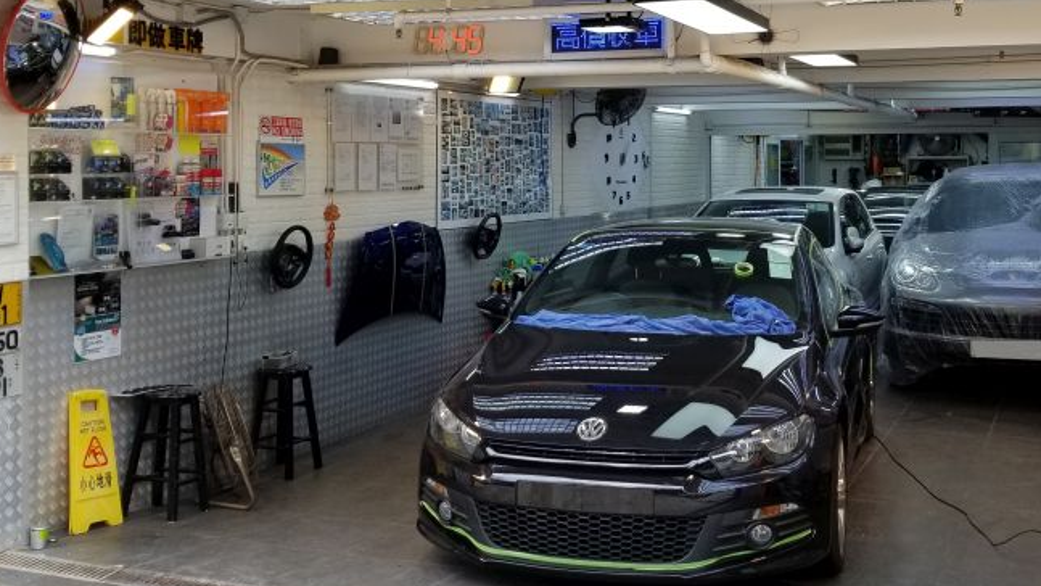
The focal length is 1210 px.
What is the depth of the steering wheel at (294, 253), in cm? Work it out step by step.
Endpoints: (301, 224), (280, 290)
Physical size ≈ 39.4 cm
Size in the image = sqrt((301 - 280)^2 + (290 - 224)^2) = 69 px
Distance = focal length * physical size / size in the image = 1210 * 39.4 / 69 = 690.9 cm
